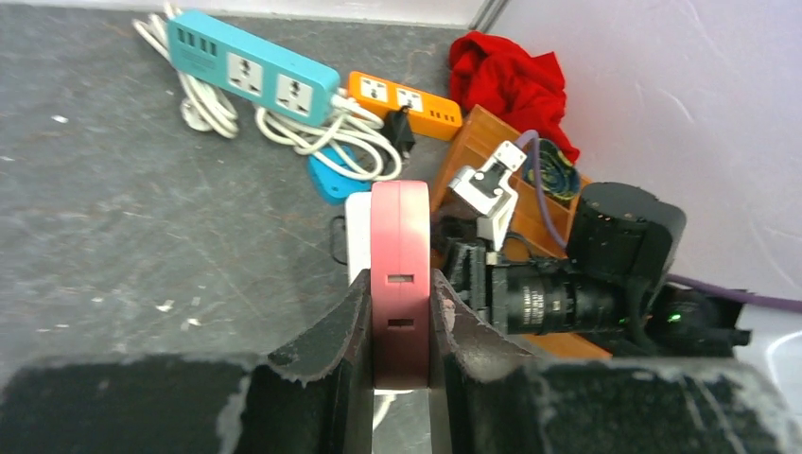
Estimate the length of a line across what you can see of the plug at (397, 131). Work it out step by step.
Actual size ≈ 6.1 cm
Edges: (393, 111), (402, 158)
Size in pixels = √((402 − 393)² + (158 − 111)²) = 48 px
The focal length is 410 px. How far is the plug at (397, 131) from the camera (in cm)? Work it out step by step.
Depth = focal length × actual size / size in pixels = 410 × 6.1 / 48 = 52.1 cm
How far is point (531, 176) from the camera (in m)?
0.526
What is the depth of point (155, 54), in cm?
44.0
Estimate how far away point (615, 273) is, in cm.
29.1
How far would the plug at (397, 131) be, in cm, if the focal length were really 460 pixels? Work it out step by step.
Depth = focal length × actual size / size in pixels = 460 × 6.1 / 48 = 58.5 cm
